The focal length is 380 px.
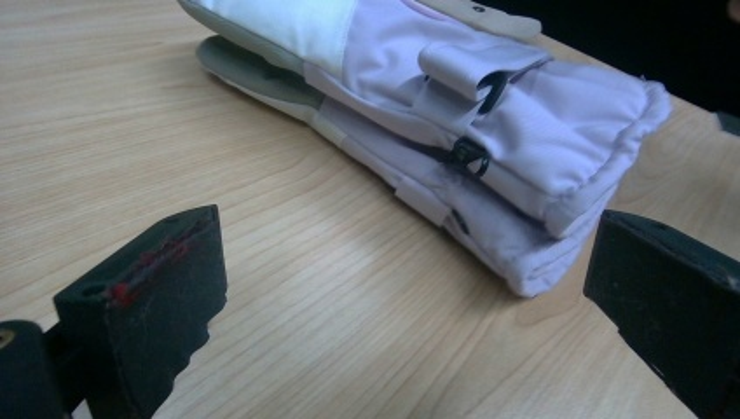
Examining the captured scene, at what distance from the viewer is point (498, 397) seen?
12.9 centimetres

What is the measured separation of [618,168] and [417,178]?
78 millimetres

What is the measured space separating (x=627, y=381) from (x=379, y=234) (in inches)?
4.41

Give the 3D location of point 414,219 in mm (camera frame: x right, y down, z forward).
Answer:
(22, 5, 184)

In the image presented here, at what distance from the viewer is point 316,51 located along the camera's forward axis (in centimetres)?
17.1

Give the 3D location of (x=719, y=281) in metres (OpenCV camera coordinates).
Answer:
(0.057, 0.012, 0.061)

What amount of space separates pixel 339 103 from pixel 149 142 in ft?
0.319

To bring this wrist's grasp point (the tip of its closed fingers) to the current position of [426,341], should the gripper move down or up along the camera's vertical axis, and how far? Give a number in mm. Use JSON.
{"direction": "down", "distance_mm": 42}

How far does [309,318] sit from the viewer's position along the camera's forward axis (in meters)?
0.136

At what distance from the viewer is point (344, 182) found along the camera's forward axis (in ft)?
0.634

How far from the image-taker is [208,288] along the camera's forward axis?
79 millimetres

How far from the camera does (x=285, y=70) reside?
21.8cm

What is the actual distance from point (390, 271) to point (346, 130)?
8.1 centimetres

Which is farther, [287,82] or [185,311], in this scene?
[287,82]

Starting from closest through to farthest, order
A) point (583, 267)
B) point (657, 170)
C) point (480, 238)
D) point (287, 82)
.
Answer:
point (480, 238)
point (583, 267)
point (287, 82)
point (657, 170)

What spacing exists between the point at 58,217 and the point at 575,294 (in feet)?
0.716

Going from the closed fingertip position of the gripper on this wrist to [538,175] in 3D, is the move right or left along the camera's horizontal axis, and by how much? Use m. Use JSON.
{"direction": "right", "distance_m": 0.048}

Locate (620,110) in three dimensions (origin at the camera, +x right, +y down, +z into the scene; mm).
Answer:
(98, -38, 145)

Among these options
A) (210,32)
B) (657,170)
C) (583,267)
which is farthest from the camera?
(210,32)

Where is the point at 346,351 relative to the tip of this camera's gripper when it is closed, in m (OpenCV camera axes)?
(-0.018, 0.043, 0.017)

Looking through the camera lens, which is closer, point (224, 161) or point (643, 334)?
point (643, 334)

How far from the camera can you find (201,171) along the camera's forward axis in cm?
17.9

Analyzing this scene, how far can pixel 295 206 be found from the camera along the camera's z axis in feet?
0.573

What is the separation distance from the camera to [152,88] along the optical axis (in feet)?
0.726

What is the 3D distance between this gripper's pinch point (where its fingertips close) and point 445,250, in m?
0.067

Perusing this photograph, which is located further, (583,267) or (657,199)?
(657,199)

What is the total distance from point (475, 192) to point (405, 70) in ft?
0.195
